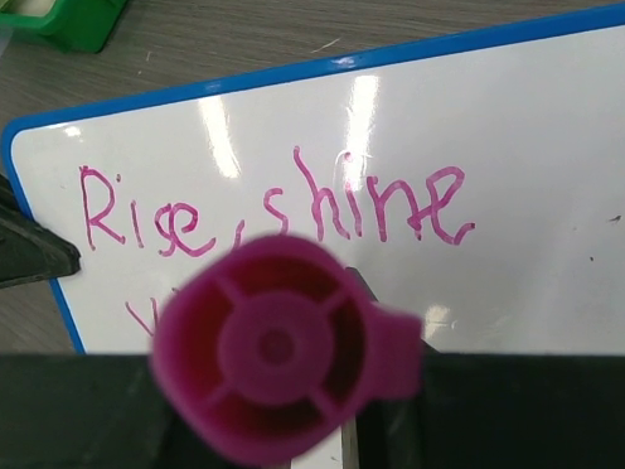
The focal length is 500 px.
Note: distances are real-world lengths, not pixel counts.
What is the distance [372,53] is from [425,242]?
6.9 cm

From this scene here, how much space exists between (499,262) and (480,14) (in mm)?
221

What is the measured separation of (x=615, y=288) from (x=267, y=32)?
33.2 cm

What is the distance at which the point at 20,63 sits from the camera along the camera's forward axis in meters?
0.55

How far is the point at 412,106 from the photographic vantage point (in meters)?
0.16

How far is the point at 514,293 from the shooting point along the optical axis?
0.17m

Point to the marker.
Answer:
(282, 349)

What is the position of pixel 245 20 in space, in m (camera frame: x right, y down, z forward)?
(-0.057, -0.182, 0.415)

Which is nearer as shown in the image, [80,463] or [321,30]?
[80,463]

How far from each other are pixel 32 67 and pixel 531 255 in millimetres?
563

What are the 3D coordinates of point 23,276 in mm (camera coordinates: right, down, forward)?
(-142, 21, 245)

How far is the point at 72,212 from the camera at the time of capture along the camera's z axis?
23.4 centimetres

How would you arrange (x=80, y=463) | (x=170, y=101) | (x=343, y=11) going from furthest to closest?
(x=343, y=11)
(x=170, y=101)
(x=80, y=463)

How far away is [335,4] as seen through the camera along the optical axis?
0.38m

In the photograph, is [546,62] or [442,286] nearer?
[546,62]

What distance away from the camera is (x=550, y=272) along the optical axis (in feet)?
0.54

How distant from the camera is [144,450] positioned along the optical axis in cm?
3.2

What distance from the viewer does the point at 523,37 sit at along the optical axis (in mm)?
143
